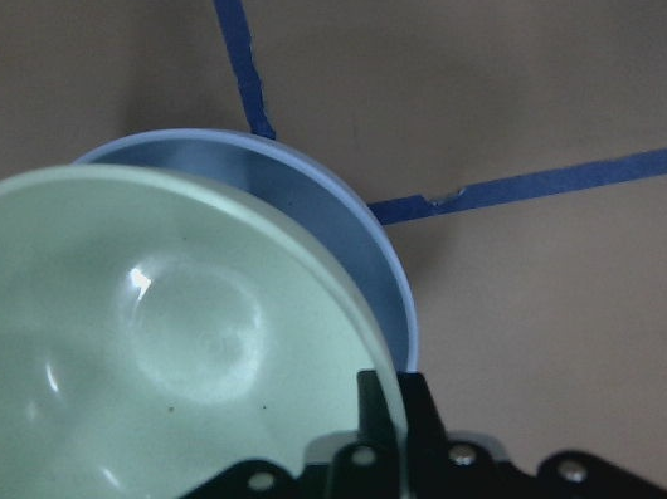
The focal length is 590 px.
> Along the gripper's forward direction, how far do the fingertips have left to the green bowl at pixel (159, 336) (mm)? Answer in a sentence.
Depth-wise, along the approach, the green bowl at pixel (159, 336) lies in front of the fingers by 43 millimetres.
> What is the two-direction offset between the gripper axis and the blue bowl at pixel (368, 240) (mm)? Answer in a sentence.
The in-plane displacement from the gripper axis to the blue bowl at pixel (368, 240) amounts to 5 millimetres to the left and 35 millimetres up.
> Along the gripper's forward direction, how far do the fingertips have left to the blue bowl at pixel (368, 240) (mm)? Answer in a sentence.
Depth-wise, along the approach, the blue bowl at pixel (368, 240) lies in front of the fingers by 60 millimetres.
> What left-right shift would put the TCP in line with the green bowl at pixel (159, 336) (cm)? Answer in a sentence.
Centering the tool tip on the green bowl at pixel (159, 336) calls for a sideways translation of 7.8 centimetres to the left.
